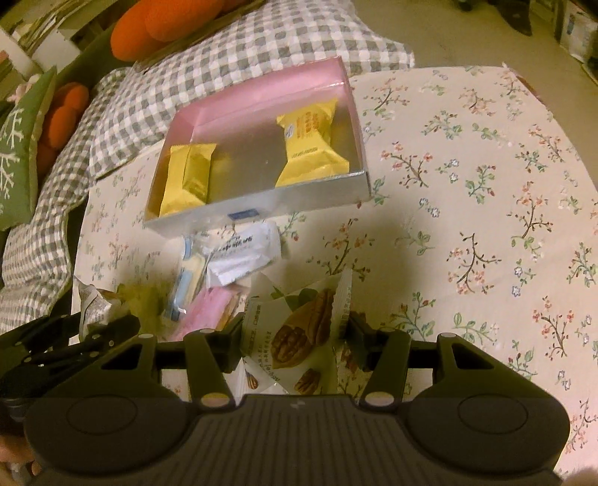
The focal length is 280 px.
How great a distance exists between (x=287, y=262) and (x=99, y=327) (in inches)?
6.87

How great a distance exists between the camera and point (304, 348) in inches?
4.32

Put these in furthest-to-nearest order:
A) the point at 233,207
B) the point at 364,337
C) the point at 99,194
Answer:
the point at 99,194
the point at 233,207
the point at 364,337

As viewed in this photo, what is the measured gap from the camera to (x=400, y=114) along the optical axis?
0.279m

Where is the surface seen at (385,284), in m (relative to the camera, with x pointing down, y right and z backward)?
(0.026, 0.075, -0.224)

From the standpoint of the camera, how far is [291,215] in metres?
0.275

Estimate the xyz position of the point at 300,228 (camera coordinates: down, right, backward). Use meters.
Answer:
(-0.024, 0.004, -0.266)

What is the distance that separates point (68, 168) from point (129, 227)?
0.278 meters

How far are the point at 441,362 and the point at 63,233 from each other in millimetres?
536

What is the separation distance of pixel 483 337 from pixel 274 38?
440mm

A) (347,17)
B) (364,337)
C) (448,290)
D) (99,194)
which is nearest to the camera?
(364,337)

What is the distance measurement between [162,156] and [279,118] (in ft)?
0.532

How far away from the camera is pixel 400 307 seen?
0.704 feet

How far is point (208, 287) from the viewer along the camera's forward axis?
0.831ft

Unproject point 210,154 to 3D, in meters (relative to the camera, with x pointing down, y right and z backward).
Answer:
(-0.126, -0.109, -0.327)

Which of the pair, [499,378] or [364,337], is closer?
[499,378]

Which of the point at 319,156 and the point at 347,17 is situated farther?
the point at 347,17

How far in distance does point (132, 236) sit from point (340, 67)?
365 millimetres

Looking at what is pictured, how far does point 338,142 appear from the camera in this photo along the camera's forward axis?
287mm

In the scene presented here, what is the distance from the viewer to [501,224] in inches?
8.12

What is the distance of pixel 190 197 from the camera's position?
0.951 ft

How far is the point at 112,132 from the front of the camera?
15.28 inches
